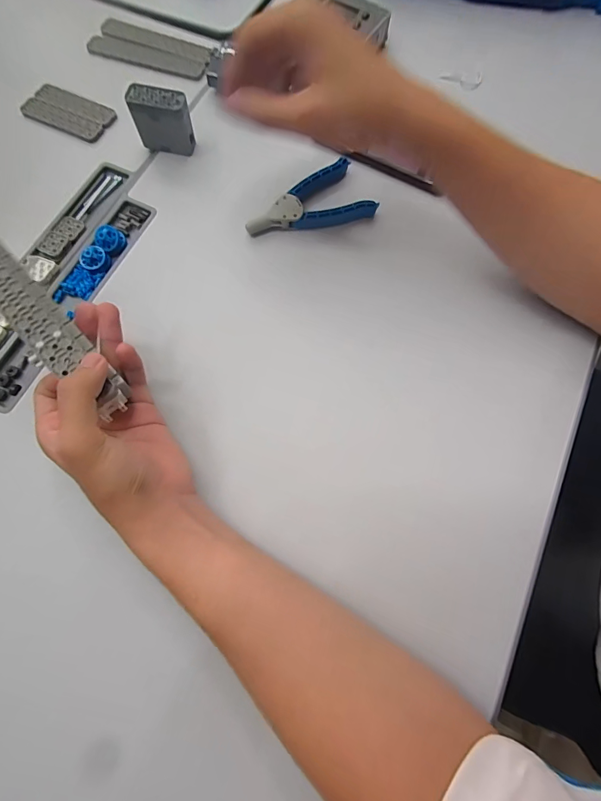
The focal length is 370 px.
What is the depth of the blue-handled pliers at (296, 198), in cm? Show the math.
Edges: (246, 228), (347, 170)
Physical span across the view ≈ 12.1 cm
Span in the image = √((347 - 246)² + (228 - 170)²) = 116 px
Depth = focal length × physical span / span in the image = 370 × 12.1 / 116 = 38.6 cm
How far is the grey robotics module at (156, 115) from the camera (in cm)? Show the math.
Edges: (157, 87), (157, 152)
Physical span across the view ≈ 6.8 cm
Span in the image = 152 - 87 = 65 px
Depth = focal length × physical span / span in the image = 370 × 6.8 / 65 = 38.7 cm
